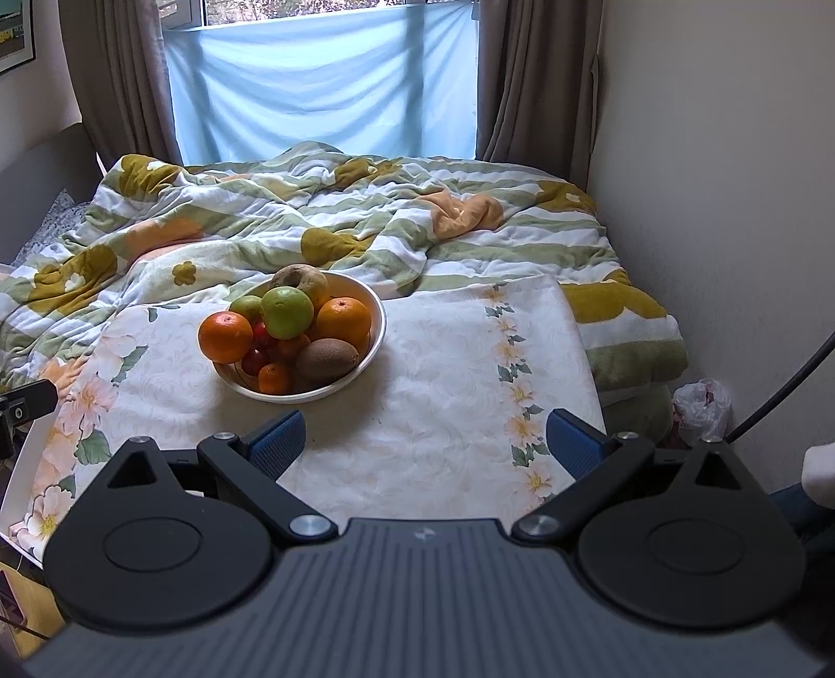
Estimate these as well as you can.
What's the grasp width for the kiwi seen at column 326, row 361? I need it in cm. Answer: approx. 5.6cm
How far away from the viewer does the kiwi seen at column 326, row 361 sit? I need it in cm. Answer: approx. 35.7cm
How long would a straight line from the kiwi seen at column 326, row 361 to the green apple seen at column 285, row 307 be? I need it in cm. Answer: approx. 6.7cm
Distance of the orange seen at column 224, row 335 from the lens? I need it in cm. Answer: approx. 34.6cm
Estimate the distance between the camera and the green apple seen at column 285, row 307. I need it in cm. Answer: approx. 36.2cm
